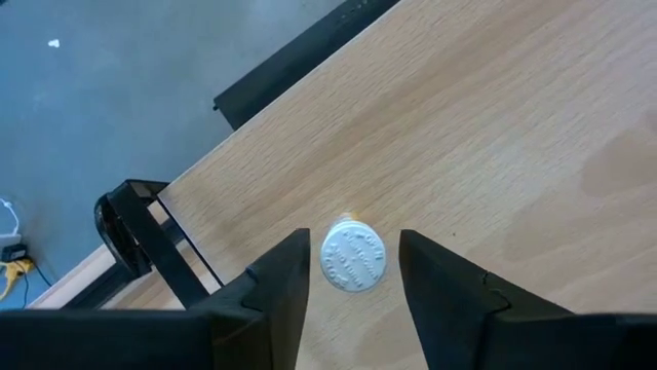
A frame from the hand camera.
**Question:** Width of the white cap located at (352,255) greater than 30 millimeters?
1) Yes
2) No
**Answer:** 2)

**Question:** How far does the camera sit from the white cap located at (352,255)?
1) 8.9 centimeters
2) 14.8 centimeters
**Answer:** 1)

